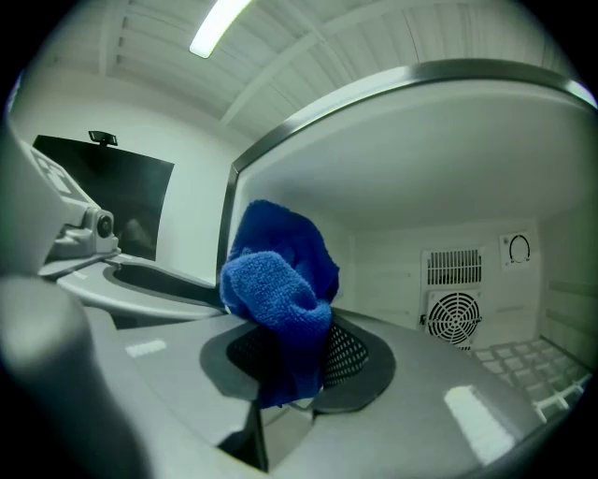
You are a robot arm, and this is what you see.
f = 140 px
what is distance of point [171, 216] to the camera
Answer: 100.2 cm.
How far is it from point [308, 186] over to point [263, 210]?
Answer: 3.7 cm.
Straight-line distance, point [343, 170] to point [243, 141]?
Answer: 218.1 cm.
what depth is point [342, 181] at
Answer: 9.2 cm.
